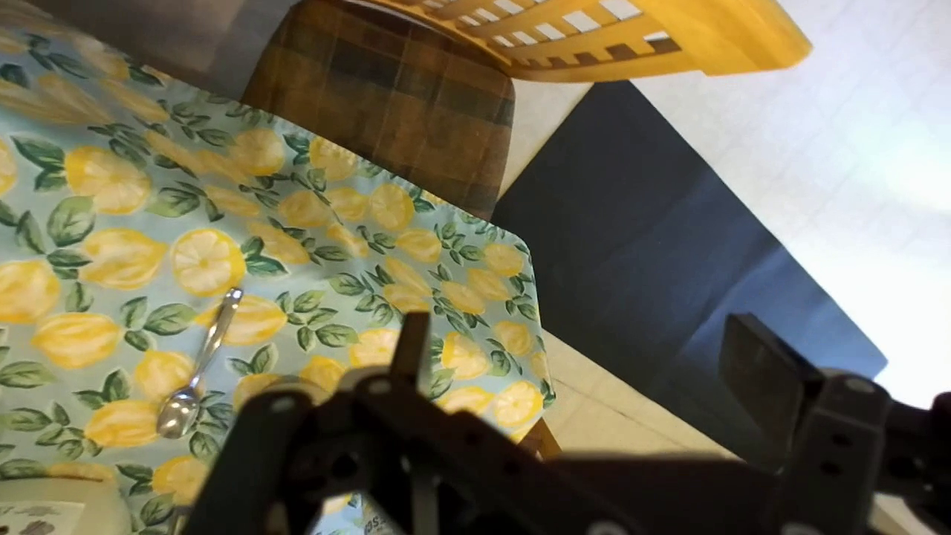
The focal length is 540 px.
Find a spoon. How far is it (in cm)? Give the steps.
Location: (200, 363)
Opposite edges: (165, 437), (236, 312)
Span in the image = √((236 - 165)² + (437 - 312)²) = 144 px
Actual span ≈ 17.5 cm
Distance from the camera = focal length · actual span / span in the image = 540 · 17.5 / 144 = 65.6 cm
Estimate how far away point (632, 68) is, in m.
0.603
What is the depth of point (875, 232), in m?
1.932
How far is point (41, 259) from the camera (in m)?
0.541
